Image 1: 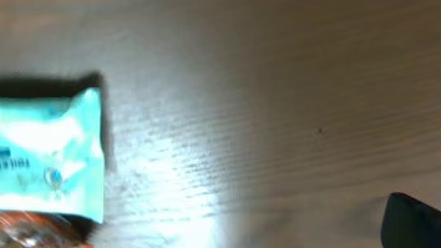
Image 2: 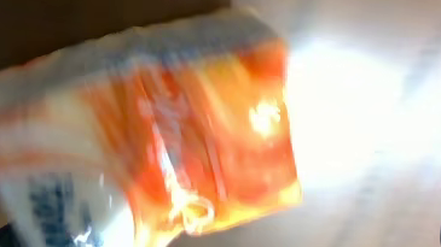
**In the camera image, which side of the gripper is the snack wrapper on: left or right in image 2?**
left

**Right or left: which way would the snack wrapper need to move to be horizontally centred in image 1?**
right

